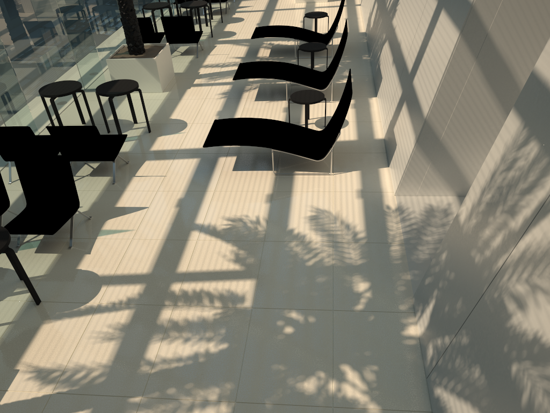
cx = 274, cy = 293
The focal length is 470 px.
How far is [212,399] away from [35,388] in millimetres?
1622

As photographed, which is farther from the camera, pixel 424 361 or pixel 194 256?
pixel 194 256

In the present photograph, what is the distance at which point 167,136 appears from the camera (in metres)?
7.91

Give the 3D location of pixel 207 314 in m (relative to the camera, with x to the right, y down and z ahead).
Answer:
(-0.68, 0.21, 4.76)

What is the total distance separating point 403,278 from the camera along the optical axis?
5.01 metres

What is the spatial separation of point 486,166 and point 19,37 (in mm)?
7734

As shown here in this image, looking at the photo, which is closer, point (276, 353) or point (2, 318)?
point (276, 353)

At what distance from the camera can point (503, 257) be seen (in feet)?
10.3

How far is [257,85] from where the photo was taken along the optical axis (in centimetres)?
945

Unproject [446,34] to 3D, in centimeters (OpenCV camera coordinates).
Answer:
(193, -293, 529)

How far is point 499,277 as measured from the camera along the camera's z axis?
124 inches

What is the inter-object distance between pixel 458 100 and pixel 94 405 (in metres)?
4.97

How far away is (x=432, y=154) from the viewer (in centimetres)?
576

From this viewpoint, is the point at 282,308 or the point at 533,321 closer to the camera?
the point at 533,321

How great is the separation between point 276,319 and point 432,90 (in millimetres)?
3253

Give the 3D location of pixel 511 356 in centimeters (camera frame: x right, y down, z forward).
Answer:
(144, 38, 285)

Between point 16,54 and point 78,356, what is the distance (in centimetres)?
594

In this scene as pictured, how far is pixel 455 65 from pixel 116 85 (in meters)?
5.28

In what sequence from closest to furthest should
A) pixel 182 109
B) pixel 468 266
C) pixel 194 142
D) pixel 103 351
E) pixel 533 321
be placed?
pixel 533 321
pixel 468 266
pixel 103 351
pixel 194 142
pixel 182 109

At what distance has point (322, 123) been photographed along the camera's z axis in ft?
26.2

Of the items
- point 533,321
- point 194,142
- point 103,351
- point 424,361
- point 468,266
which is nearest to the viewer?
point 533,321

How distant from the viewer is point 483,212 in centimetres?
356

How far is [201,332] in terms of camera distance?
15.0ft
